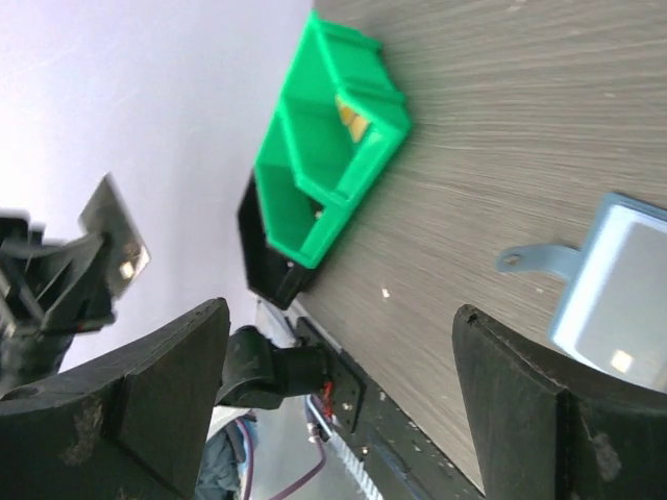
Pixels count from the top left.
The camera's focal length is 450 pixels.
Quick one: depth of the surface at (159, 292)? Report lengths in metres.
It's about 0.78 meters away.
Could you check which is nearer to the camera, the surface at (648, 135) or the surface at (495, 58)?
the surface at (648, 135)
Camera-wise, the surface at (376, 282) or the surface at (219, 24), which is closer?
It's the surface at (376, 282).
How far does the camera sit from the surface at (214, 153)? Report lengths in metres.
I'd say 0.74 meters.
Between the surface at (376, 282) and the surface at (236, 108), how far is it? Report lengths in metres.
I'd say 0.41 meters.
